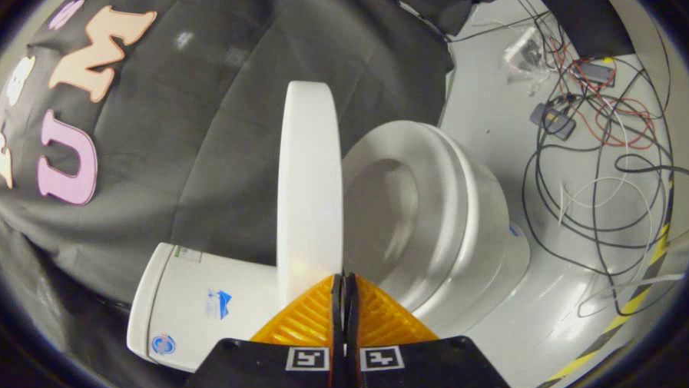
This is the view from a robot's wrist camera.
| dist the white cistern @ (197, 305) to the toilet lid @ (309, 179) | 40 cm. |
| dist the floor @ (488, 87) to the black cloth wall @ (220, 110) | 80 cm. |
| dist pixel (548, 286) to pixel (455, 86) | 78 cm. |
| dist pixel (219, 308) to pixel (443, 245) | 41 cm. |
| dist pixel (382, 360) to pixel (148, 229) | 78 cm. |
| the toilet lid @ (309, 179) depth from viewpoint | 15 cm. |
